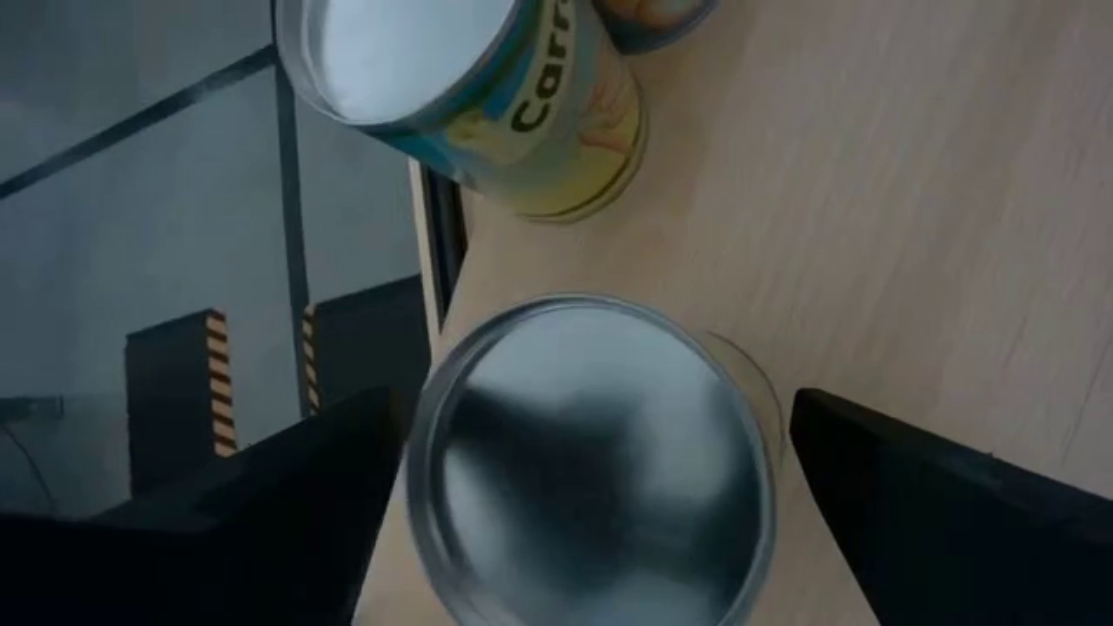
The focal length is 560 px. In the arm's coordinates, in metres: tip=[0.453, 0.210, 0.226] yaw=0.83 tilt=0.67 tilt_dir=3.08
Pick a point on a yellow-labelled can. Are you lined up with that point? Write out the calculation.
Yellow-labelled can: at (472, 87)
Going straight down, the gripper lands at: (705, 412)
Error right in the picture ≈ -0.025 m
Error up in the picture ≈ 0.069 m
Picture right, in the arm's axes = (cos(yaw), sin(yaw)) = (cos(0.83), sin(0.83)) = (0.675, 0.738)
Picture up, in the arm's axes = (-sin(yaw), cos(yaw)) = (-0.738, 0.675)
Move = error right * picture right + error up * picture up = -0.025 * (0.675, 0.738) + 0.069 * (-0.738, 0.675) = (-0.068, 0.028) m
New position = tip + move = (0.453, 0.210) + (-0.068, 0.028) = (0.385, 0.238) m
Length of the move = sqrt((-0.068)^2 + 0.028^2) = 0.074 m
Lined up (within 0.02 m)? 0.074 >= 0.02, so no
